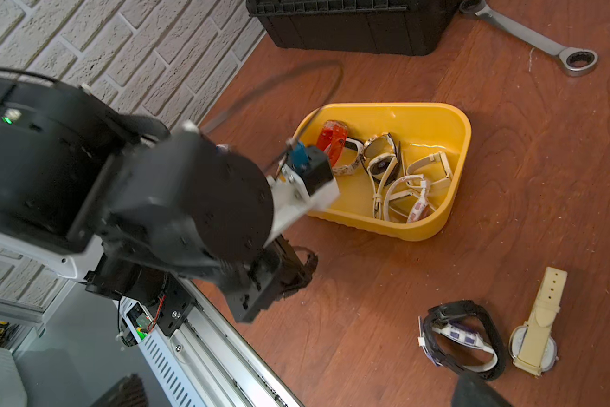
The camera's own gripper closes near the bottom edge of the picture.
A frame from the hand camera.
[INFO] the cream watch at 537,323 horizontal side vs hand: Right.
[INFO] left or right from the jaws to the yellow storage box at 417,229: Right.
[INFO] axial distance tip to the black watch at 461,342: 15.6 centimeters.
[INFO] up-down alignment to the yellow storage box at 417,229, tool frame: Down 8.0 centimeters.
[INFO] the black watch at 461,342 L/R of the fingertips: Right.
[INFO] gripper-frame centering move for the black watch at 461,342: Right 15.1 centimeters, down 14.7 centimeters.
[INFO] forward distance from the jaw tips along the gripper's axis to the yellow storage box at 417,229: 24.3 centimeters.
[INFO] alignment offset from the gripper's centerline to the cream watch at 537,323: Right 20.0 centimeters, down 10.9 centimeters.
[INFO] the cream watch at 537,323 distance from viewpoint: 26.8 centimeters.
